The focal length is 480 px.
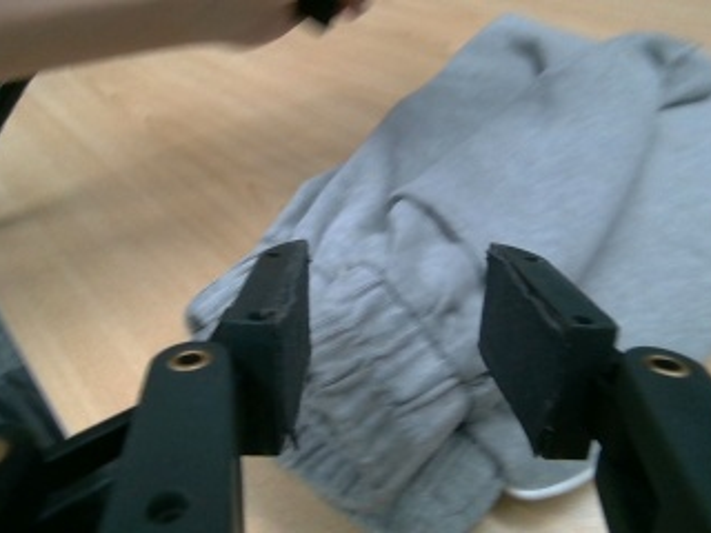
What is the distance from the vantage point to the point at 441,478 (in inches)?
6.27

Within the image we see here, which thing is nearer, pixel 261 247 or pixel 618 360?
pixel 618 360

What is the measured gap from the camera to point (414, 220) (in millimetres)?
222

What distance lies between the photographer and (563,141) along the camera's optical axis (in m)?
0.247

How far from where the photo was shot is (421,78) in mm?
360

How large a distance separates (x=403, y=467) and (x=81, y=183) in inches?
10.32

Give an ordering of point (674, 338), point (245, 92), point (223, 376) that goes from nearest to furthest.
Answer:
point (223, 376)
point (674, 338)
point (245, 92)

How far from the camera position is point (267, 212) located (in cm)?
26.5

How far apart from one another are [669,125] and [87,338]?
0.342m

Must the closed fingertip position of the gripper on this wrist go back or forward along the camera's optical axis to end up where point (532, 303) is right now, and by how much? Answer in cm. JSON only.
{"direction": "back", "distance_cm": 2.9}

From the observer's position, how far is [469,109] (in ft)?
0.982

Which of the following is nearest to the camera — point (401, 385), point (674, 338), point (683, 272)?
point (401, 385)

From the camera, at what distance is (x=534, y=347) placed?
0.082 metres

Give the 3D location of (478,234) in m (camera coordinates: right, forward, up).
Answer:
(0.055, 0.217, 0.014)

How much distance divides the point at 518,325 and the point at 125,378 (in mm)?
171

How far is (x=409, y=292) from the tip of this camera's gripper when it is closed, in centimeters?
7.9

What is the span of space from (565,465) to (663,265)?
11.2 cm

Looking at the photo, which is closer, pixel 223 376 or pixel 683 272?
pixel 223 376

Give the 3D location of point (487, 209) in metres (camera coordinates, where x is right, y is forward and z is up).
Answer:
(0.062, 0.227, 0.027)

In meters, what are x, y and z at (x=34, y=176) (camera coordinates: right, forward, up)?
(-0.207, 0.310, 0.058)

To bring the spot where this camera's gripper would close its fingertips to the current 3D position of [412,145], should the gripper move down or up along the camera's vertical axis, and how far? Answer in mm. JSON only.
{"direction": "up", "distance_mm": 76}

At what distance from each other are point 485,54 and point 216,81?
0.208 m

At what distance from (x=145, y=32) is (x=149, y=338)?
5.18 inches

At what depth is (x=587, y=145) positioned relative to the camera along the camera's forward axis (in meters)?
0.242

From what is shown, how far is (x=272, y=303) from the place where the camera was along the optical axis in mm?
81

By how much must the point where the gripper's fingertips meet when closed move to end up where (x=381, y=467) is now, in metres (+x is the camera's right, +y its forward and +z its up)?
(-0.001, 0.047, -0.060)

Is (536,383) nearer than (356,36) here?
Yes
